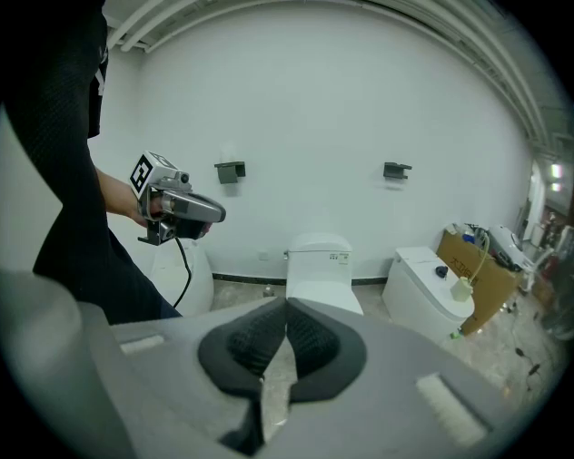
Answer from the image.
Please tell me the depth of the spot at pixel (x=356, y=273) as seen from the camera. 46.7 in
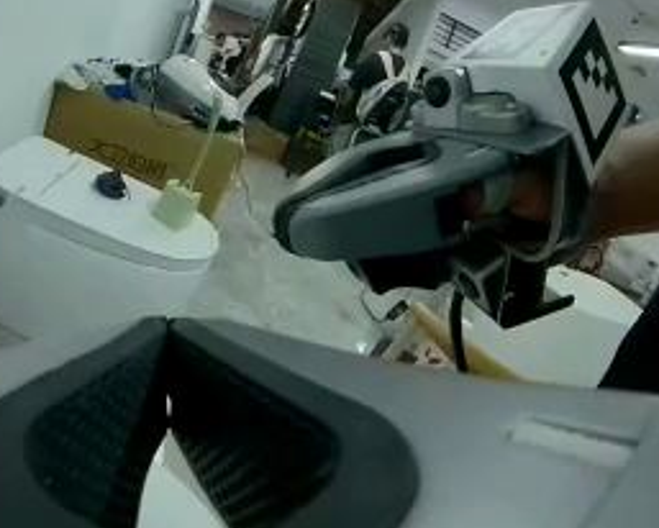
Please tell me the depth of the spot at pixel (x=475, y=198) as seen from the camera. 7.2 in
